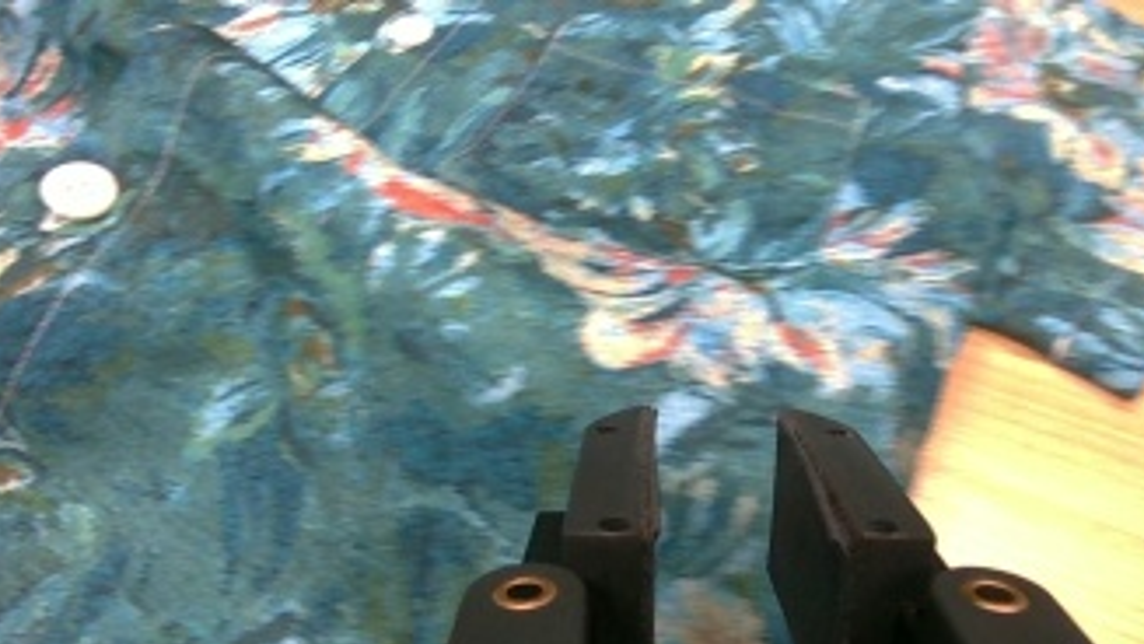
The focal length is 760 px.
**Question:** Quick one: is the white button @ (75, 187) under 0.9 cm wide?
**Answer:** nope

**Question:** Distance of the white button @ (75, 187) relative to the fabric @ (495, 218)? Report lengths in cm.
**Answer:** Roughly 11.3 cm.

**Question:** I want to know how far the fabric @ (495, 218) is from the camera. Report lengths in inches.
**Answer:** 8.0 in or so.

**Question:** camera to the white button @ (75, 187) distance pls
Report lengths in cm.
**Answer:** Its depth is about 20.2 cm.

